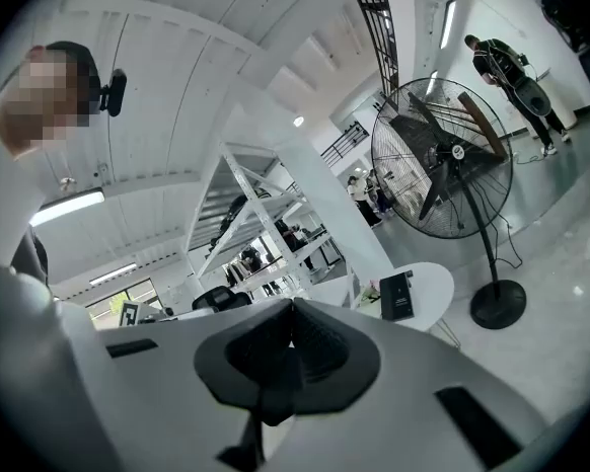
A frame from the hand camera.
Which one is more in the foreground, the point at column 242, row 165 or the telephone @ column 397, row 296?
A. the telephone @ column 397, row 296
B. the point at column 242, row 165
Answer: A.
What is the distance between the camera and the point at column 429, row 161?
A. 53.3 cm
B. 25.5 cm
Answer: A.
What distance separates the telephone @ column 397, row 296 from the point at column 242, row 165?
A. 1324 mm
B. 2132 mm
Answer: A.
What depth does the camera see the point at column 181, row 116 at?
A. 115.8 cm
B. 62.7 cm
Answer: A.
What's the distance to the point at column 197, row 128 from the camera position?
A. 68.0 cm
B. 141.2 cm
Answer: B.
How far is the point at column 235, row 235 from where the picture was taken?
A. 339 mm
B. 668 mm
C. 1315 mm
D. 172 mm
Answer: C.
